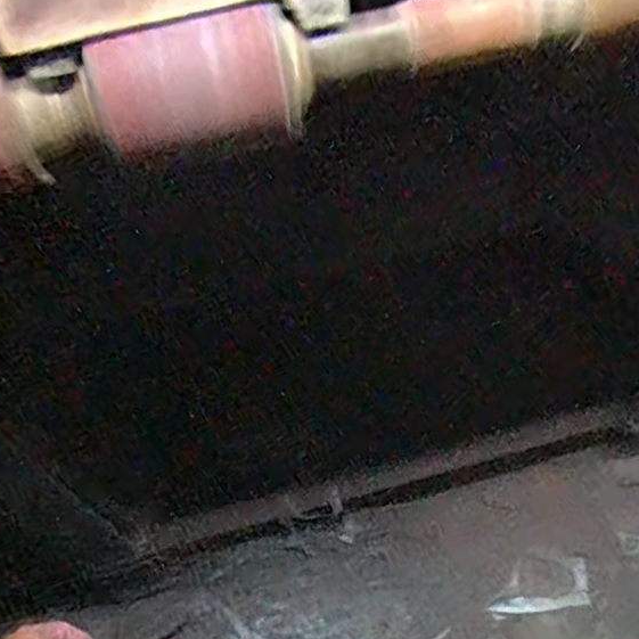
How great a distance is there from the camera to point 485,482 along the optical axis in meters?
1.301

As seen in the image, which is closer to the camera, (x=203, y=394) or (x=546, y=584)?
(x=203, y=394)

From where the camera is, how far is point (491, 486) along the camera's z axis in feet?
4.274

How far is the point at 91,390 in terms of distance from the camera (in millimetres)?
653

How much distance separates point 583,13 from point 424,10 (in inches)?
3.59

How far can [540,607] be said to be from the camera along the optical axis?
1.239 metres

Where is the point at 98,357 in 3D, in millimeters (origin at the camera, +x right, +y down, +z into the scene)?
(-188, 33, 618)

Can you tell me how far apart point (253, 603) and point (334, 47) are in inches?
43.20

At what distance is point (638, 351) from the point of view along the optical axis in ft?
3.507

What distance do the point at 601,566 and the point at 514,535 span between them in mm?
163

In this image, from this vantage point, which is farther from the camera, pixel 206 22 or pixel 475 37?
pixel 475 37

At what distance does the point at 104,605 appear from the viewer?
1158mm

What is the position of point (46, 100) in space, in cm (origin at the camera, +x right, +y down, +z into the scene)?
(-13.2, -10.5, 35.8)

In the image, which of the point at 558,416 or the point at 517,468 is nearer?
the point at 558,416

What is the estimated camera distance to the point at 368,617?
4.030ft

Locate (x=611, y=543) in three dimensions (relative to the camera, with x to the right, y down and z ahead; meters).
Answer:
(0.535, 0.412, 1.263)

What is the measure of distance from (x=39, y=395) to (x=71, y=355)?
45mm

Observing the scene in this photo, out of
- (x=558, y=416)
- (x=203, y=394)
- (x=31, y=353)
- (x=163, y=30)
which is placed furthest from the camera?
(x=558, y=416)

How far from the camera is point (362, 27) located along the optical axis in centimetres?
36.5

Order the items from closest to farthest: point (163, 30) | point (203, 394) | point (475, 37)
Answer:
point (163, 30), point (475, 37), point (203, 394)

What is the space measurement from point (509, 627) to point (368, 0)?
3.819 ft

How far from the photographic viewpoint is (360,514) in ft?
4.159

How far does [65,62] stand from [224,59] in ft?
0.240
